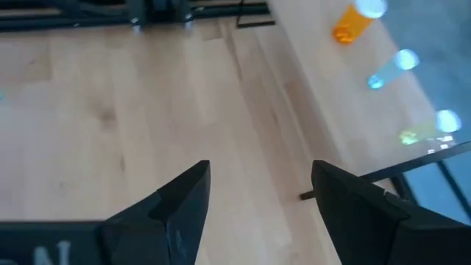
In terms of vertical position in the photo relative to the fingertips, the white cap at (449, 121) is further up.
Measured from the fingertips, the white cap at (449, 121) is 12.0 inches away.
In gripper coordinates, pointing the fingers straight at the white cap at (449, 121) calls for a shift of 9.8 inches to the right and 1.3 inches down.
